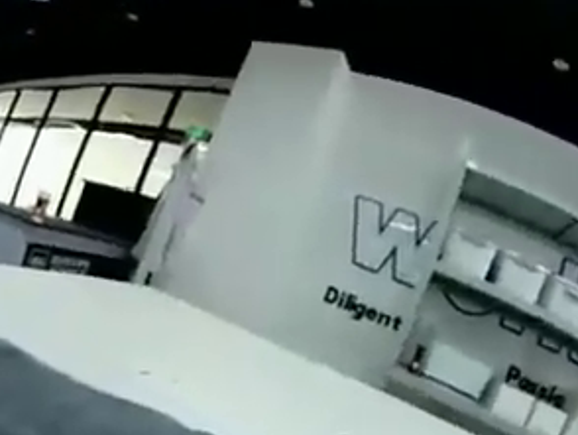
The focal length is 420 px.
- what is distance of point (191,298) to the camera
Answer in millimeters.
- 2732 mm
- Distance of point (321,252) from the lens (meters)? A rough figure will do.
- 2.78 m
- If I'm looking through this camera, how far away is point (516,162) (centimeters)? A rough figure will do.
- 259 cm
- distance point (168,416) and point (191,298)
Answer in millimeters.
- 2508 mm
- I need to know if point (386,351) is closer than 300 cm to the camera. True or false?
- true
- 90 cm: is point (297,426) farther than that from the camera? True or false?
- false
